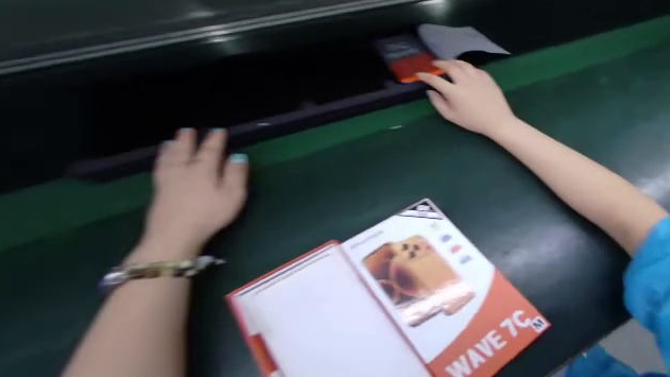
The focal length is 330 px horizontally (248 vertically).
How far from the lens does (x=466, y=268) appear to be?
0.995 ft

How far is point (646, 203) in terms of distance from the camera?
251 mm

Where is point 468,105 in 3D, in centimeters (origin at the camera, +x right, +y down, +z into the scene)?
(14.5, -13.2, 39.6)

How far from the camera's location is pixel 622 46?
1.311 ft

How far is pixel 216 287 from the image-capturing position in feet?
1.52

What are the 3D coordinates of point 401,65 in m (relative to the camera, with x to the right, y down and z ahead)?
(0.078, -0.250, 0.521)

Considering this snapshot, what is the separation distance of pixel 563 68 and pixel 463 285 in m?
0.44

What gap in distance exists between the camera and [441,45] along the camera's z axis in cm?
51.0

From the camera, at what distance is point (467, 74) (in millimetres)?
401

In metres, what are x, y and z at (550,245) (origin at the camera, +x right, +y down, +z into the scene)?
(0.205, 0.091, 0.321)

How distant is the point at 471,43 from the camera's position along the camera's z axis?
49.9 cm

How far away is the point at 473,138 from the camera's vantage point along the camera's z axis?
0.41 metres

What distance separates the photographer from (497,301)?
284mm
